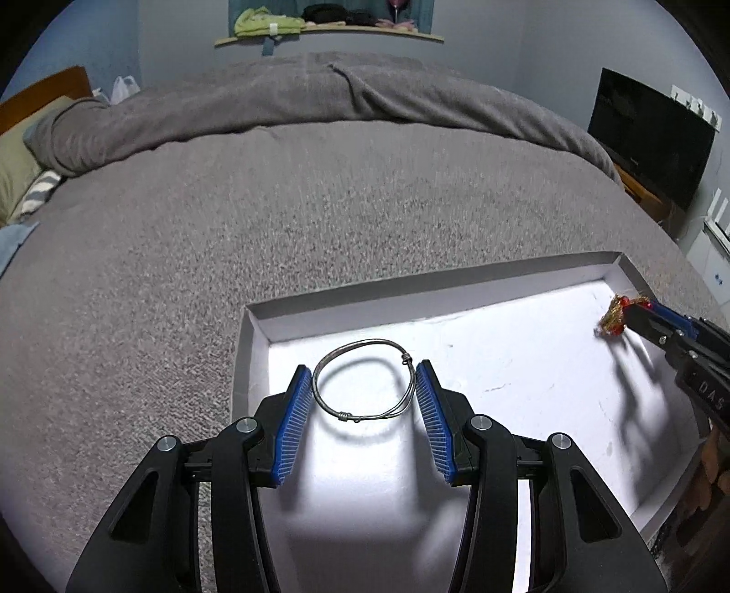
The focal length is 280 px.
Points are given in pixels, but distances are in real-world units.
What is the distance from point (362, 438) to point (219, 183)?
0.333 metres

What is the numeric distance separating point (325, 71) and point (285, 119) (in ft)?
0.513

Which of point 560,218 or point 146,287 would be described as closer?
point 146,287

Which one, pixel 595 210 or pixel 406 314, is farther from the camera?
pixel 595 210

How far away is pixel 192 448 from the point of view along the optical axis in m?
0.065

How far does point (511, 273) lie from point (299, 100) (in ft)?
1.738

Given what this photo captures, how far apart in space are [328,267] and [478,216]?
16.1 cm

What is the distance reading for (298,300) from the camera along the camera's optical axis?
0.141 m

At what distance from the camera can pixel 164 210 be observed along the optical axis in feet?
0.868

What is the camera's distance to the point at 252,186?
289mm

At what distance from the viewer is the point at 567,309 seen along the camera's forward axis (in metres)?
0.179

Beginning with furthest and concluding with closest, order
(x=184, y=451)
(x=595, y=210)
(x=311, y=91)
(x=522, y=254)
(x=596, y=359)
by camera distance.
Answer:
1. (x=311, y=91)
2. (x=595, y=210)
3. (x=522, y=254)
4. (x=596, y=359)
5. (x=184, y=451)

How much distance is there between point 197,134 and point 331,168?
0.392m

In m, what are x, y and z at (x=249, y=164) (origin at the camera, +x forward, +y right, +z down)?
(0.333, -0.160, -0.190)

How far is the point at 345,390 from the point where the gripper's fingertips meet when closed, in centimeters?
1.9

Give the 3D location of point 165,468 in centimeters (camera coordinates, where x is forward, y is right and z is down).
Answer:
(5.0, -5.3, 4.4)

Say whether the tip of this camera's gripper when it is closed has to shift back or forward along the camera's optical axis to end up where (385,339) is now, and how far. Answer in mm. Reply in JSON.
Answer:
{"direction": "forward", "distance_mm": 32}

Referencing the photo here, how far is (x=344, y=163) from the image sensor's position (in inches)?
12.87

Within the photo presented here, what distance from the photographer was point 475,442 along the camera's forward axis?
6.9 cm

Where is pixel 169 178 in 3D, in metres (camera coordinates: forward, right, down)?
(0.324, -0.301, -0.189)

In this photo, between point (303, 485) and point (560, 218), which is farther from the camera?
point (560, 218)

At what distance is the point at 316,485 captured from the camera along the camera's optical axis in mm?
109

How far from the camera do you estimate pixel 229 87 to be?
440 mm

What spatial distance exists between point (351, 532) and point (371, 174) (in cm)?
32.7

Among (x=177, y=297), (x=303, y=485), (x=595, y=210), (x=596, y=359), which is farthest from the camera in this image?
(x=595, y=210)

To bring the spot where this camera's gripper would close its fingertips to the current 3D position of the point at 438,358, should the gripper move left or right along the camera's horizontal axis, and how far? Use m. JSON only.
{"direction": "right", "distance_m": 0.042}

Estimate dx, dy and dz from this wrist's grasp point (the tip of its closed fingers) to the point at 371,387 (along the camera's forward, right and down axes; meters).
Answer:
(0.013, 0.003, 0.011)
